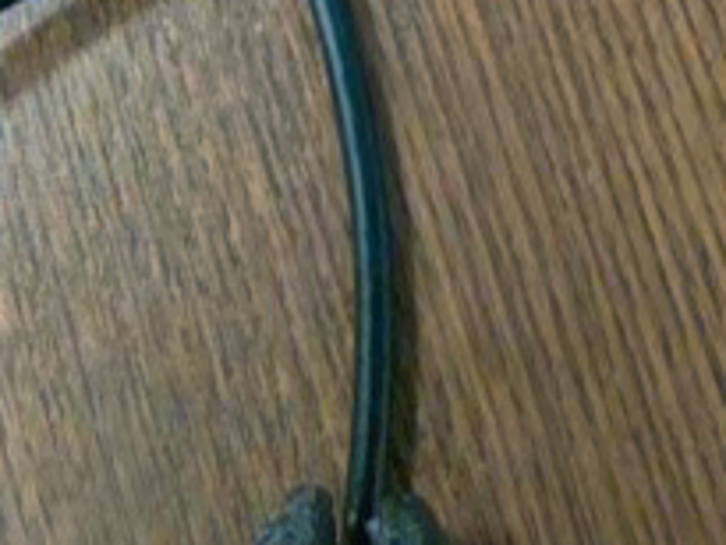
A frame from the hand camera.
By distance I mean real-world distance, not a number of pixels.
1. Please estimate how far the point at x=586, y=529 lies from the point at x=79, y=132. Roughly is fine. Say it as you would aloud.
Six centimetres.
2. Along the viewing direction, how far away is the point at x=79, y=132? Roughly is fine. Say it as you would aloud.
Eleven centimetres.
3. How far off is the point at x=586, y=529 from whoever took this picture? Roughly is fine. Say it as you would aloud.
Ten centimetres.
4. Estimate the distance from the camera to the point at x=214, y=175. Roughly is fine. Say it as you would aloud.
Eleven centimetres.
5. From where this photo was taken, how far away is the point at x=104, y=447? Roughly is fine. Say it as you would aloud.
Eleven centimetres.
